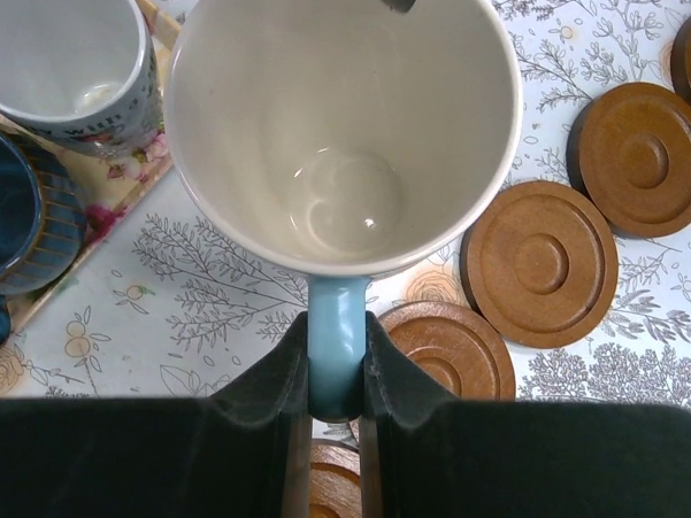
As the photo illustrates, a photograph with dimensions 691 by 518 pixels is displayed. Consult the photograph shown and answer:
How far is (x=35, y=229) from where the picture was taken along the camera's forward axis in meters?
0.188

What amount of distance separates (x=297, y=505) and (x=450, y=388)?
21.7 centimetres

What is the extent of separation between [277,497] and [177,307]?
0.709 feet

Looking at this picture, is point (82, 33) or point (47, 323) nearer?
point (82, 33)

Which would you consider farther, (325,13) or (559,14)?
(559,14)

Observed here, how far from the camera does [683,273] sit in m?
0.325

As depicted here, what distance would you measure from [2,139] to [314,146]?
0.445 feet

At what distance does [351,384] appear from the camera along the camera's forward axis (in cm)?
10.8

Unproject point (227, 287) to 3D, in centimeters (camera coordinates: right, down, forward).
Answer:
(-6.9, 1.7, 26.4)

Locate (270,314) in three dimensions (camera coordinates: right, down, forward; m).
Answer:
(-0.044, 0.033, 0.268)

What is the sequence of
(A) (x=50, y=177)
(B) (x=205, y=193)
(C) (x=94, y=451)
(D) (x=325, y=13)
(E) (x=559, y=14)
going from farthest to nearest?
(E) (x=559, y=14)
(A) (x=50, y=177)
(D) (x=325, y=13)
(B) (x=205, y=193)
(C) (x=94, y=451)

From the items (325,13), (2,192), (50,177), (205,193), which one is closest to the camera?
(205,193)

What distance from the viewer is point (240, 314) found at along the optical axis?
0.264m

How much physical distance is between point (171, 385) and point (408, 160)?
0.189m

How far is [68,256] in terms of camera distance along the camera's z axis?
0.723 ft

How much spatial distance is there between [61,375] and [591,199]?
1.121 feet

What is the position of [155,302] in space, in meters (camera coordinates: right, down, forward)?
(-0.108, 0.025, 0.256)

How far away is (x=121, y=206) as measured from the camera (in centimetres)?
25.2

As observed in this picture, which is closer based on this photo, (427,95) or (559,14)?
(427,95)

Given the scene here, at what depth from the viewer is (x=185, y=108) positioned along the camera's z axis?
0.345 feet

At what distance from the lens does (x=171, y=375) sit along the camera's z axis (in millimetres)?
255

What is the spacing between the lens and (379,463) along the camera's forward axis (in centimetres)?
6.0

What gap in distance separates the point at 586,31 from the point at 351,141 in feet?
0.877
